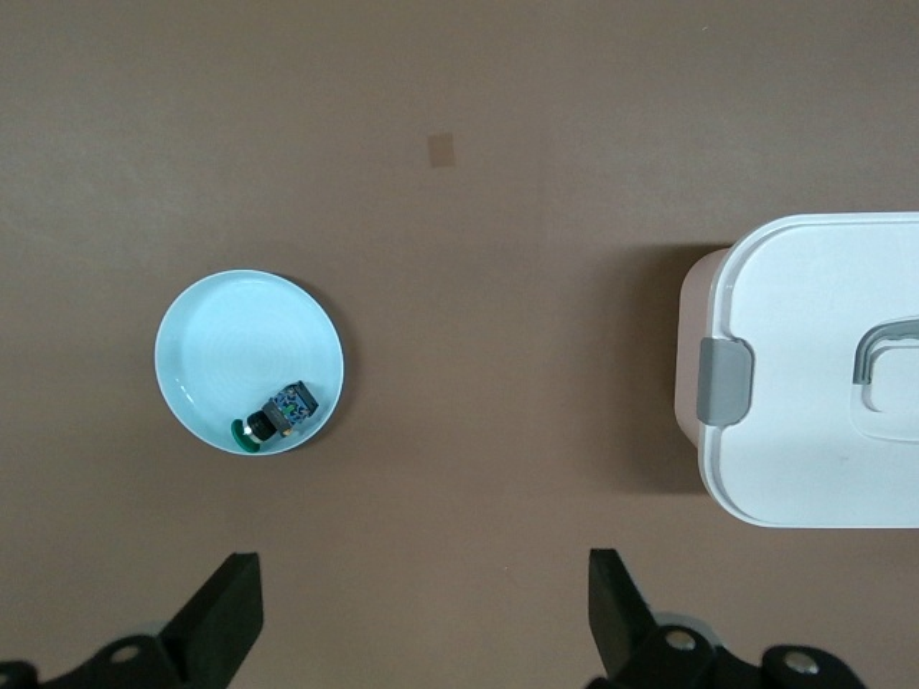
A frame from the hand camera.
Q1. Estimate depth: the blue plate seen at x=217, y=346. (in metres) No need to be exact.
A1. 0.56 metres

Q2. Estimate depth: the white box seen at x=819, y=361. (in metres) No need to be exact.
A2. 0.40 metres

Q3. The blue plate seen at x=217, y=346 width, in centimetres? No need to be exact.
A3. 19 centimetres

